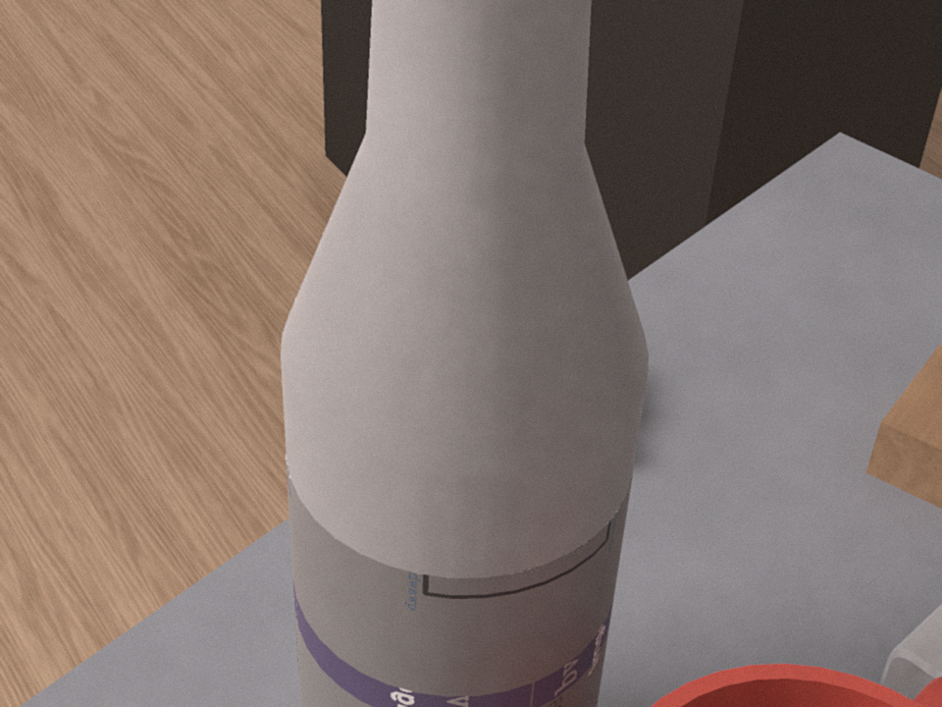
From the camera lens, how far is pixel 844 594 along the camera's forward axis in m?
0.390

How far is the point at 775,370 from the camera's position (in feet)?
1.496

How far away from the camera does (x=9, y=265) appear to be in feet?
5.859

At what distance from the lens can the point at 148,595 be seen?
1417mm

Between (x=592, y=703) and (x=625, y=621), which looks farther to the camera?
(x=625, y=621)

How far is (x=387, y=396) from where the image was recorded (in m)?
0.222

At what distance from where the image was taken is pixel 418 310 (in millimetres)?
216

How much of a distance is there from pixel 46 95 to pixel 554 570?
196.2 centimetres

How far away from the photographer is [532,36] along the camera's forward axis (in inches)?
7.68

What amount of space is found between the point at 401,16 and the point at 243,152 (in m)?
1.826

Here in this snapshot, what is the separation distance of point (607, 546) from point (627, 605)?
0.444 ft

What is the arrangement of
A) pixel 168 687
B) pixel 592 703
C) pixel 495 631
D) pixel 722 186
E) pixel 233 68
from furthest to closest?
pixel 233 68 → pixel 722 186 → pixel 168 687 → pixel 592 703 → pixel 495 631

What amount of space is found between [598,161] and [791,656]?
1.097 metres

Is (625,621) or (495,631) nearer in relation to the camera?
(495,631)

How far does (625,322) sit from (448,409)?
0.033 meters

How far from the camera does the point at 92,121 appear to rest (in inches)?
79.87

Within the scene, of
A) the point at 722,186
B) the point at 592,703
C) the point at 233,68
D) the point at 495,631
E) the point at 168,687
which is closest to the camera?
the point at 495,631

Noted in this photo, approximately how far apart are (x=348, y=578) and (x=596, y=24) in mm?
1175

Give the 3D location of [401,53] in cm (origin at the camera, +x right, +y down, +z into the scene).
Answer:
(-0.9, -4.0, 20.0)

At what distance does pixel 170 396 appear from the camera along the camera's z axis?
1.625 meters

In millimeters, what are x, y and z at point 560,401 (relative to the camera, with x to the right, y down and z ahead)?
(13, 7, 224)

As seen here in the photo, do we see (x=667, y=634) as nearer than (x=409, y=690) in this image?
No

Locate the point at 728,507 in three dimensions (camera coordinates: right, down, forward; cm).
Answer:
(7.0, 4.2, 41.2)
